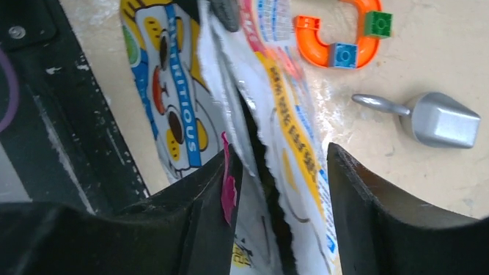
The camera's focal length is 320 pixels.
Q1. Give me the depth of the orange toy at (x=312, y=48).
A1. Approx. 426 mm

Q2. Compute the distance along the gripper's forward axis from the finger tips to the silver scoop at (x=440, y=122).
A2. Approx. 242 mm

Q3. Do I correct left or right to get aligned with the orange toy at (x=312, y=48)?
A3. Right

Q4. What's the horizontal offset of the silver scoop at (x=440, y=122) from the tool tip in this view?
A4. 239 mm right

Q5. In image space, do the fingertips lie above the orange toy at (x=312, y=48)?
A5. No

